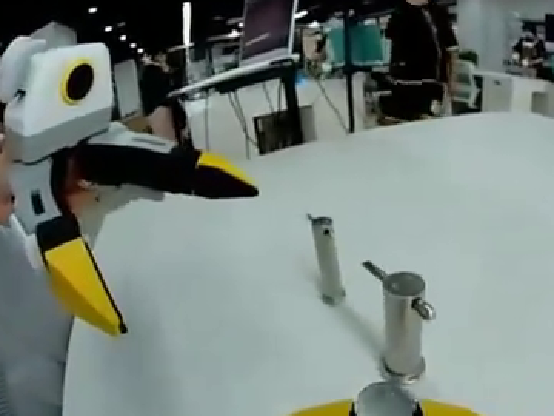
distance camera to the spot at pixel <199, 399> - 17 centimetres
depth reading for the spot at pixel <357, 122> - 220 centimetres
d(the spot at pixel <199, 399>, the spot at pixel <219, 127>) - 199 centimetres
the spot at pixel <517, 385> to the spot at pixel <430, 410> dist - 9 centimetres
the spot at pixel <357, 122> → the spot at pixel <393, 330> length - 222 centimetres
